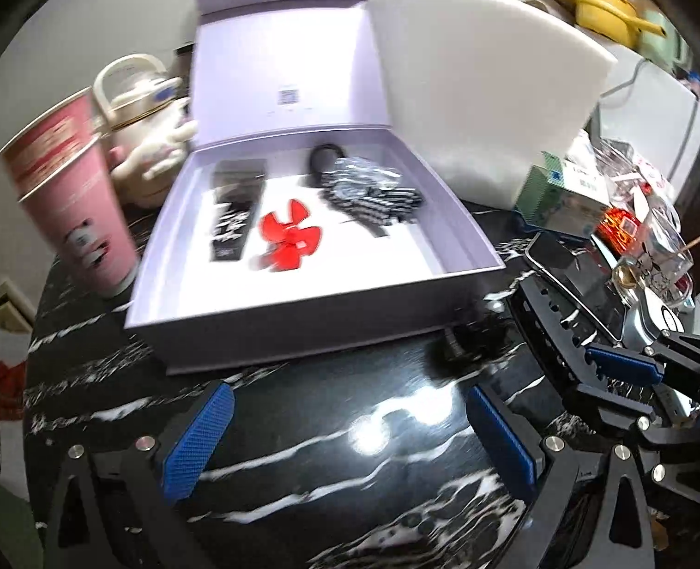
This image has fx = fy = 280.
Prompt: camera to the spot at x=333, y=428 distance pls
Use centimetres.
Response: 14.8 cm

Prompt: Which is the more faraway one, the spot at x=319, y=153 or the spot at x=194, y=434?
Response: The spot at x=319, y=153

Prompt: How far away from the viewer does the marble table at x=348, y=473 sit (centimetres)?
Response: 13.2 cm

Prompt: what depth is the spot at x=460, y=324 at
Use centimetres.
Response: 15.9 cm

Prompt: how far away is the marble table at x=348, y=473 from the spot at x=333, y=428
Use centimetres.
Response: 2.8 cm

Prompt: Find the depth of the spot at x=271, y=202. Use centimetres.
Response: 27.4 cm

